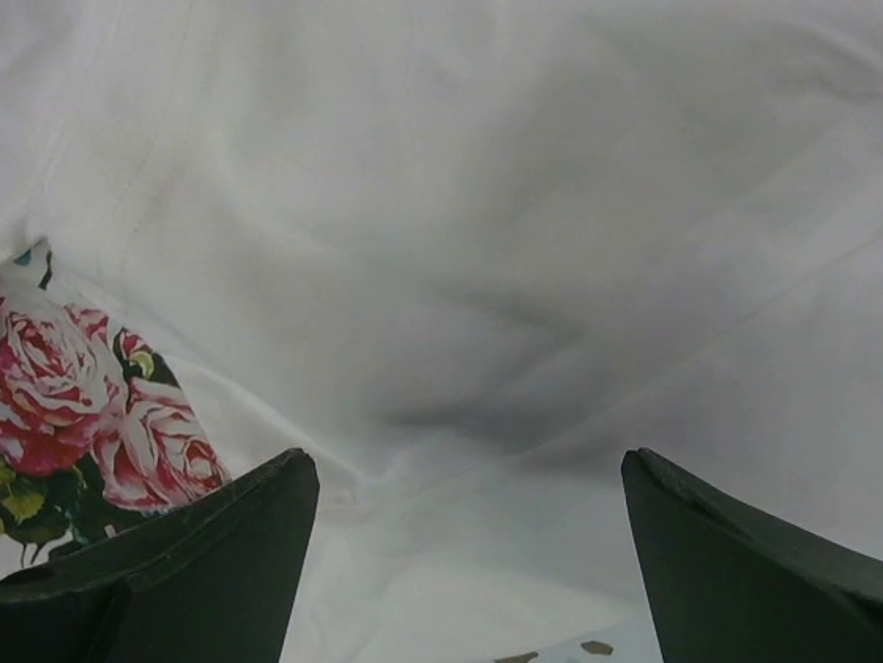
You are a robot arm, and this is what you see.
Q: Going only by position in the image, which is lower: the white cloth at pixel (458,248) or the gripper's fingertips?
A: The gripper's fingertips
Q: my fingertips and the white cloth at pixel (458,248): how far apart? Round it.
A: Around 0.05 meters
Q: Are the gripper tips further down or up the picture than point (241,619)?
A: Up
